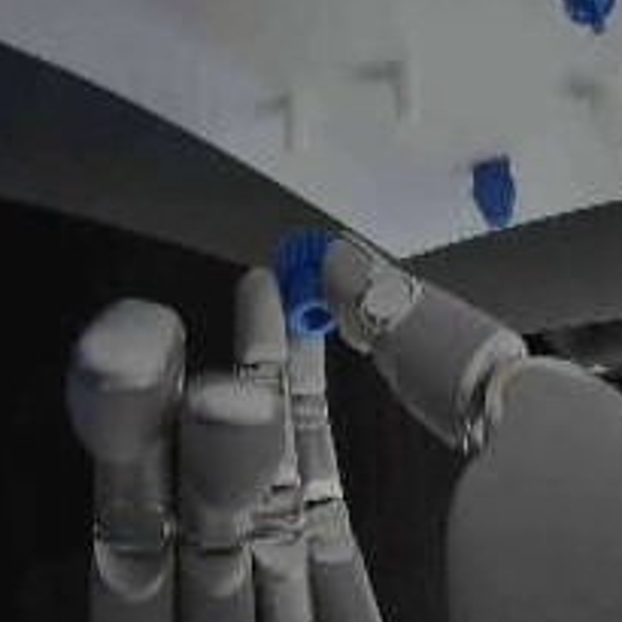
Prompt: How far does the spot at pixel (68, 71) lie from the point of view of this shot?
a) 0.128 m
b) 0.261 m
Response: a

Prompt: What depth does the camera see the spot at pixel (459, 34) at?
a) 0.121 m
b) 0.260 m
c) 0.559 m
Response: a

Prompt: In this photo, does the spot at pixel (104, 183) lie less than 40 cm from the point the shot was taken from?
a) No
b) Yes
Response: b

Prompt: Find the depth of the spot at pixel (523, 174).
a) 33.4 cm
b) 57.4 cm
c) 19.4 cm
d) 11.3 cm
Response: c

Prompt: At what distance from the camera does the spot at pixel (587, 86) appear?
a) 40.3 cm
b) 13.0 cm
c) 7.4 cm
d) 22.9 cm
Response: b

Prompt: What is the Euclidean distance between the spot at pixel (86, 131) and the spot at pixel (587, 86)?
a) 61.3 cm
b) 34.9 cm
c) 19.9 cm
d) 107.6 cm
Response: c

